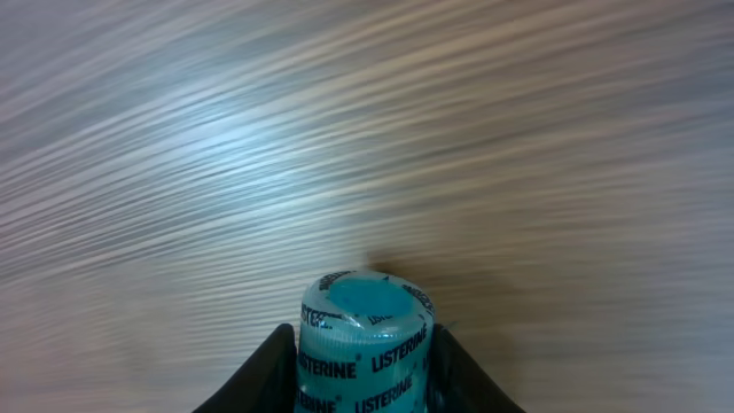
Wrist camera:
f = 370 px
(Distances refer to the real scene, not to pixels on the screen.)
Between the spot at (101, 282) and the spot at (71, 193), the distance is 0.04 metres.
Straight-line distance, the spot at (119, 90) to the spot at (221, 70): 0.04 metres.
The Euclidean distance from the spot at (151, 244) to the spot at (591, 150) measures 0.14 metres.
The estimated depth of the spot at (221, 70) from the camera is 0.11 metres.
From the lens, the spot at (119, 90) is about 0.12 metres away.
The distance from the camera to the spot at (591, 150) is 0.09 metres.
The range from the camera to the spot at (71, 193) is 0.14 metres.
